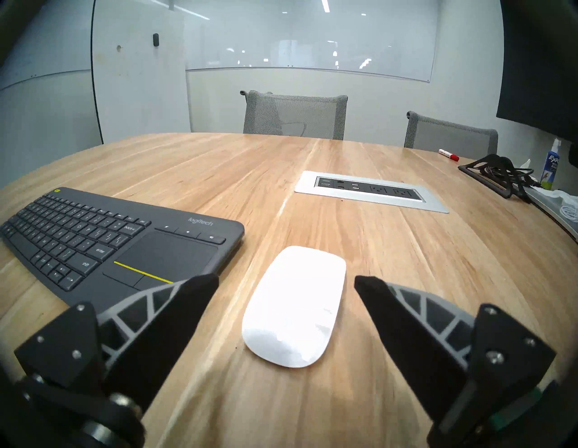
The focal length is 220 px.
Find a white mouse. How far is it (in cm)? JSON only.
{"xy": [290, 316], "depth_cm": 13.6}
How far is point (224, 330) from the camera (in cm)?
13.9
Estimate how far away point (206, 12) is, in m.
2.13
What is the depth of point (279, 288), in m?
0.15
